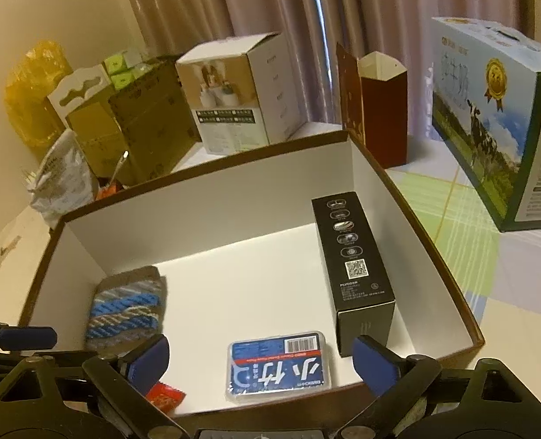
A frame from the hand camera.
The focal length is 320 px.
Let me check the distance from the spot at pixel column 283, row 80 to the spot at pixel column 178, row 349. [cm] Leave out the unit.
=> 43.5
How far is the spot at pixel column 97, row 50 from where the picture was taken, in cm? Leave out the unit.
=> 144.0
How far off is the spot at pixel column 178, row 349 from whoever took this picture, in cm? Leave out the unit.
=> 30.6
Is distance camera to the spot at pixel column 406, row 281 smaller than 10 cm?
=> nope
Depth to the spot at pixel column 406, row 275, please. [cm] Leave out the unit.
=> 24.5
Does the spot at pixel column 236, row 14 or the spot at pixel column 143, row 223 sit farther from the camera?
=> spot at pixel column 236, row 14
